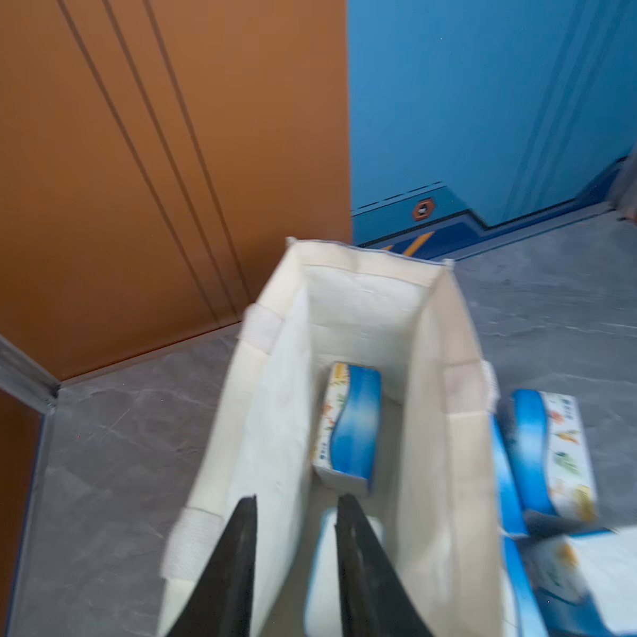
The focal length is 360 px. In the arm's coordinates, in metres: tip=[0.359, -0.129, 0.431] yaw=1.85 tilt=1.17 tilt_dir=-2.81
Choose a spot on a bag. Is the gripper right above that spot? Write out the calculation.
Bag: pixel (274, 419)
Going straight down, the gripper lands at: (343, 603)
Offset right in the image ≈ -0.052 m
Offset up in the image ≈ 0.125 m
Image right, in the arm's axes = (cos(yaw), sin(yaw)) = (cos(1.85), sin(1.85)) = (-0.276, 0.961)
Image up, in the arm's axes = (-sin(yaw), cos(yaw)) = (-0.961, -0.276)
Move = offset right × image right + offset up × image up = -0.052 × (-0.276, 0.961) + 0.125 × (-0.961, -0.276) = (-0.106, -0.084) m
Target = tip + move = (0.359, -0.129) + (-0.106, -0.084) = (0.253, -0.213) m
Distance to move = √((-0.106)² + (-0.084)²) = 0.135 m
Lined up (within 0.02 m)? 0.135 ≥ 0.02, so no
